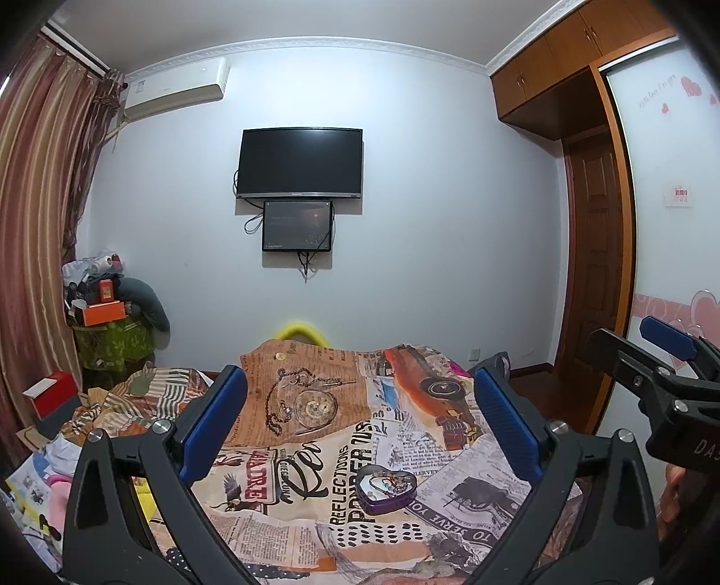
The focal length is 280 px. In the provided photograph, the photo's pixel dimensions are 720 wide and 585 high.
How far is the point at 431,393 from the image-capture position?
83.9 cm

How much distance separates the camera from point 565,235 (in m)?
1.793

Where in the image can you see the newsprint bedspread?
[314,530]

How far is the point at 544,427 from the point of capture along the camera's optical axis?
70 mm

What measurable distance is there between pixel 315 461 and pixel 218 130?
183.1 centimetres

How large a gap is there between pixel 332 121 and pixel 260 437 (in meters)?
1.683

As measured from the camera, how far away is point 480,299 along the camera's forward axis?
1795 mm

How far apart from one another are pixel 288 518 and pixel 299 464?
0.136m

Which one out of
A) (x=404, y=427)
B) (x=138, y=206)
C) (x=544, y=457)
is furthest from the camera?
(x=138, y=206)

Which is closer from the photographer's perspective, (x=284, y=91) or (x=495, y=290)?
(x=284, y=91)

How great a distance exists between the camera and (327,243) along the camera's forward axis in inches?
59.95

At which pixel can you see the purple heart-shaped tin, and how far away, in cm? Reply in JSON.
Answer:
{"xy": [386, 488], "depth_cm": 35.7}

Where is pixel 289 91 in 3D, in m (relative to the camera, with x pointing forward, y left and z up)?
(1.414, 0.461, 1.291)

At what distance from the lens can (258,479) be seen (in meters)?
0.378

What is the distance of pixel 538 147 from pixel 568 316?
1412 mm

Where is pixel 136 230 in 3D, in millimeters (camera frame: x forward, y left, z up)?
(1370, 1506, 398)

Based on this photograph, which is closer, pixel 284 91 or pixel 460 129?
pixel 284 91

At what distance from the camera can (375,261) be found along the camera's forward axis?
164.8 cm

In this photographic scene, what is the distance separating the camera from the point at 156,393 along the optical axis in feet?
2.759
